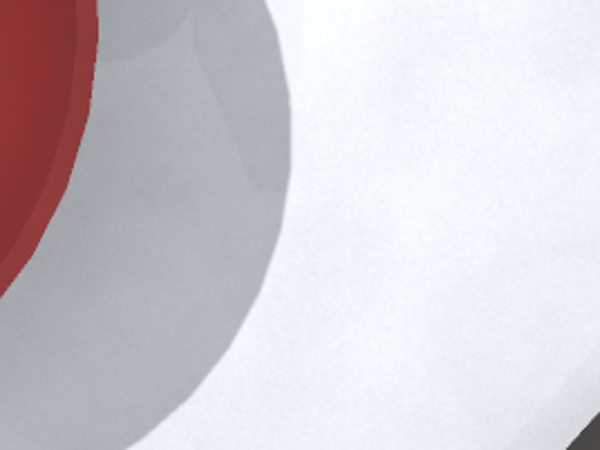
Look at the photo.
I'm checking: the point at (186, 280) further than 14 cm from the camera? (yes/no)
Yes.
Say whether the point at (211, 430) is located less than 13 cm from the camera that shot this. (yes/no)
No.
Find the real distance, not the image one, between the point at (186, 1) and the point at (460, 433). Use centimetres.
9.2 cm.
